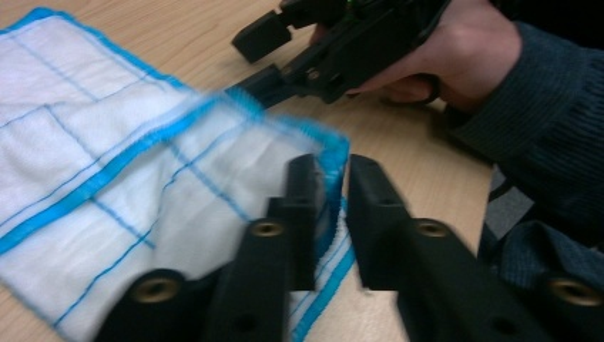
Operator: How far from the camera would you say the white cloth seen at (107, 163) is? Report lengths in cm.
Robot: About 16.5 cm
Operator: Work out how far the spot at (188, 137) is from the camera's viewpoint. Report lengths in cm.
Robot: About 17.8 cm
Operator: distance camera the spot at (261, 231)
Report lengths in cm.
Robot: About 7.1 cm
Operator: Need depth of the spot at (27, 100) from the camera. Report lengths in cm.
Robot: About 17.9 cm
